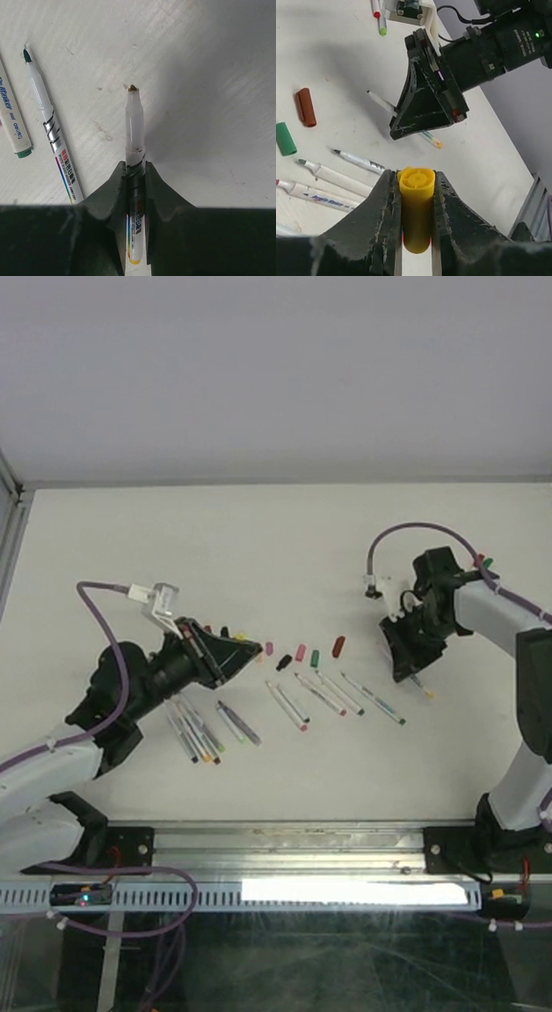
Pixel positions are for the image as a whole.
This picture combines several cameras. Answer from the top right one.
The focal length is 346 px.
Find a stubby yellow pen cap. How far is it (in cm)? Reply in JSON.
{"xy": [416, 218], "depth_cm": 11.5}
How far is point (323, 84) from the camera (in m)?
0.397
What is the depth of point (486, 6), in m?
0.350
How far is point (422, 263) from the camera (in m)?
0.391
